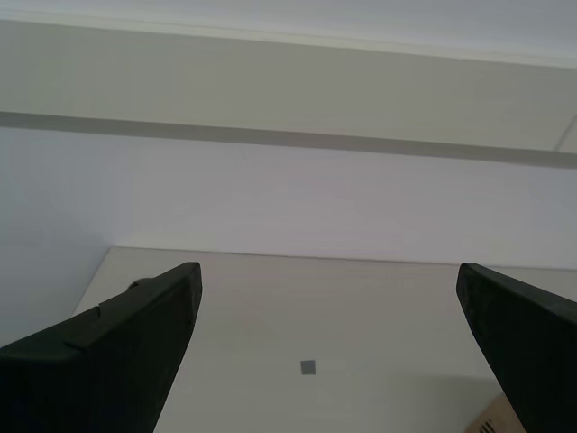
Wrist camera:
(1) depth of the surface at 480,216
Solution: It's 0.691 m away.
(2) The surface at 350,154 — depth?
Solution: The camera is 0.591 m from the surface at 350,154.
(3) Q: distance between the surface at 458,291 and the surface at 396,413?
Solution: 0.479 m or so.
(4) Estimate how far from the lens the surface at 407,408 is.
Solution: That's 0.509 m.
